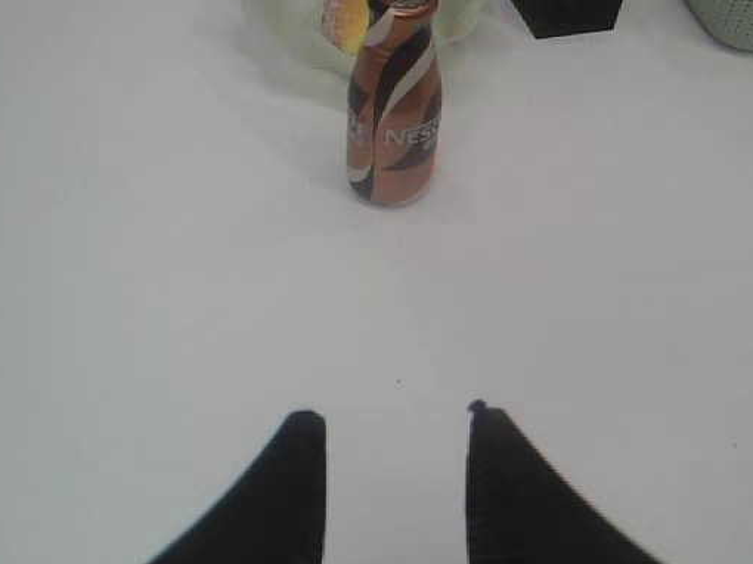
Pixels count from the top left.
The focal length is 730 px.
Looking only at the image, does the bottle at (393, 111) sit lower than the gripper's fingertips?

no

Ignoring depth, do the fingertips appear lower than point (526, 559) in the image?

no

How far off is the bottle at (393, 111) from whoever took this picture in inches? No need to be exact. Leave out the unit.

16

